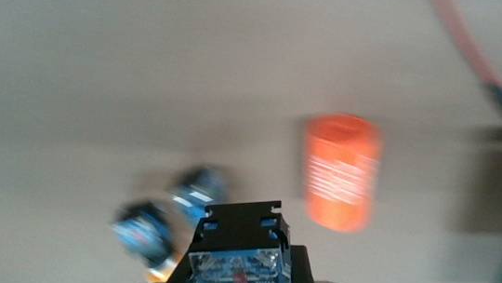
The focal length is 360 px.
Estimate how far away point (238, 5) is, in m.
0.235
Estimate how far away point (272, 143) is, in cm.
28.5
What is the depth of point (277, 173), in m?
0.299
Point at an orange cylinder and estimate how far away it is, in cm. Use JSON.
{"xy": [344, 143], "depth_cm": 25.5}
